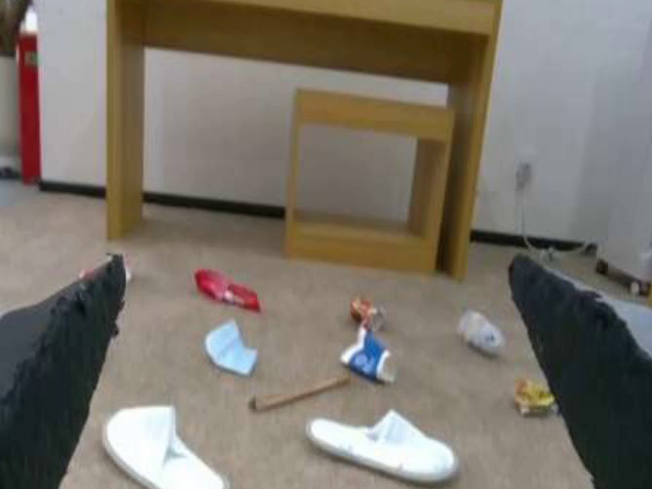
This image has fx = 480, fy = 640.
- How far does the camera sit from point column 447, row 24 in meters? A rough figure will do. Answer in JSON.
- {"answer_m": 1.7}
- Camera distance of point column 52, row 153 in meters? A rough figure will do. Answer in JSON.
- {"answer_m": 2.1}
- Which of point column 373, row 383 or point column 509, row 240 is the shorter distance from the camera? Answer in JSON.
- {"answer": "point column 373, row 383"}
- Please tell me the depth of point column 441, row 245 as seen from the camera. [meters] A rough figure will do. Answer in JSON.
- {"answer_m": 1.9}
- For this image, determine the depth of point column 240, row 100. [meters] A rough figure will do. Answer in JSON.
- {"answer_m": 2.2}
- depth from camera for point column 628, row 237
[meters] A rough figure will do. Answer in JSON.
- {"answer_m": 2.0}
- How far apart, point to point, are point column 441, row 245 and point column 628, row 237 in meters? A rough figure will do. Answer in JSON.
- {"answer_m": 0.8}
